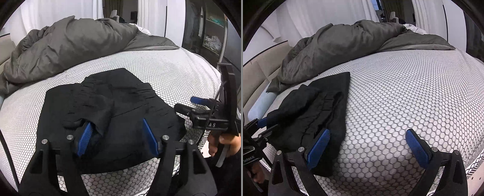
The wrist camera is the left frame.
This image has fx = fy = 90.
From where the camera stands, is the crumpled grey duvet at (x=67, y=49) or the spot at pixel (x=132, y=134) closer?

spot at pixel (x=132, y=134)

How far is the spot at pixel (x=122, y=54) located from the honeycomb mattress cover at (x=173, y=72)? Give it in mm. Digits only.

296

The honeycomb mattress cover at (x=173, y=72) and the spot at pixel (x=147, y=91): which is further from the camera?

honeycomb mattress cover at (x=173, y=72)

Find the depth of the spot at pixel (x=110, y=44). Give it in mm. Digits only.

462

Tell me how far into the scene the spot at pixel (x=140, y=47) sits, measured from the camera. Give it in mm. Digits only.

553

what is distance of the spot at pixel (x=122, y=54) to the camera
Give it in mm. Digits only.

493

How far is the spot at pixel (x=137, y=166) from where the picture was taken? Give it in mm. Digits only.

118

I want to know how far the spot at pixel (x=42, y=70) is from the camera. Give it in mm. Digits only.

345

